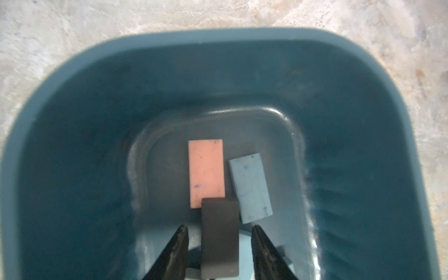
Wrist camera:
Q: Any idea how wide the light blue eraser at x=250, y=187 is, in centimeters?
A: 2.4 cm.
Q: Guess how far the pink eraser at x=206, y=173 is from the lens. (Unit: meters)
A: 0.110 m.
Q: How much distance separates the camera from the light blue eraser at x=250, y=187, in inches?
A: 4.5 in.
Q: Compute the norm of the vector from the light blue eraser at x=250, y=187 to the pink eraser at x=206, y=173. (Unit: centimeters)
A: 3.4 cm.
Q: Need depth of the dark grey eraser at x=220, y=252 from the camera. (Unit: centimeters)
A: 10.0 cm.
